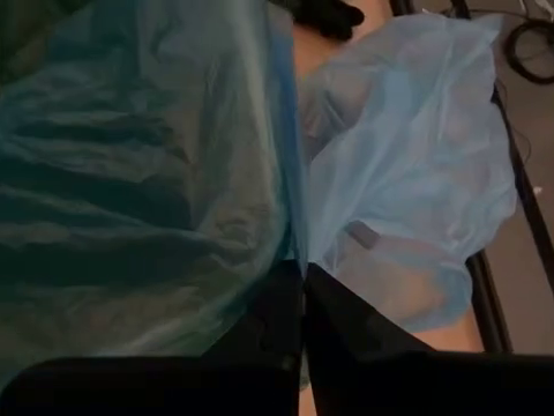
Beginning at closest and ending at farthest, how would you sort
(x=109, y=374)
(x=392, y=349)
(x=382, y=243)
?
(x=109, y=374)
(x=392, y=349)
(x=382, y=243)

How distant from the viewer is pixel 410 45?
1.246ft

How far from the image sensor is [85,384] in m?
0.034

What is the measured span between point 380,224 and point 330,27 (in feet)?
0.854

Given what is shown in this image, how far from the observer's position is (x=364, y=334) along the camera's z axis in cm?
6.3

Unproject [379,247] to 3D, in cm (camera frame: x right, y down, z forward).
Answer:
(9.1, 3.5, 33.2)

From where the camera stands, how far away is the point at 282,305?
0.242 ft

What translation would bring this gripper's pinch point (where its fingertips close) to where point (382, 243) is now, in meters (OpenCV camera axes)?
(0.087, 0.013, 0.225)

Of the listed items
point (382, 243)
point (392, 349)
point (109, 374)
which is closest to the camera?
point (109, 374)

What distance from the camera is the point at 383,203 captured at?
0.342 m

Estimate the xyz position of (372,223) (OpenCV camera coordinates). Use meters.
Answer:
(0.083, 0.014, 0.328)

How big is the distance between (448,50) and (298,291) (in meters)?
0.391

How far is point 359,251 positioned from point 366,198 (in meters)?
0.047

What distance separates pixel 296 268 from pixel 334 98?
285 millimetres

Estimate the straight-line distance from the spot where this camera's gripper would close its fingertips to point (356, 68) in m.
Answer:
0.307

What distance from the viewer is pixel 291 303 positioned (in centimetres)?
7.5

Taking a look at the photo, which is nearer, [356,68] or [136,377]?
[136,377]

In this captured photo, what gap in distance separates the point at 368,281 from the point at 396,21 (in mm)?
272

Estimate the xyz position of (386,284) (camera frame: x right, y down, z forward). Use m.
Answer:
(0.097, 0.068, 0.333)

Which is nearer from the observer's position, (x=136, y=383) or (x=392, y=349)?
(x=136, y=383)

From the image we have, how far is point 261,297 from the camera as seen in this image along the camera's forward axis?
0.078 metres

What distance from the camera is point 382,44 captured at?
385 mm

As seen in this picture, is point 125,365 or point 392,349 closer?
point 125,365

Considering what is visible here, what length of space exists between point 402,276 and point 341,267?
0.243ft

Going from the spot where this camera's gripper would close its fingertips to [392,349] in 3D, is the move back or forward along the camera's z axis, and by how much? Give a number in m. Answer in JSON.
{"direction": "back", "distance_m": 0.052}

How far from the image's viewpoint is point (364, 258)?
1.061 feet

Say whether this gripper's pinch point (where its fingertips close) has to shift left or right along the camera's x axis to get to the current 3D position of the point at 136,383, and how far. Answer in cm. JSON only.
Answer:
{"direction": "left", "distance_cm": 2.0}
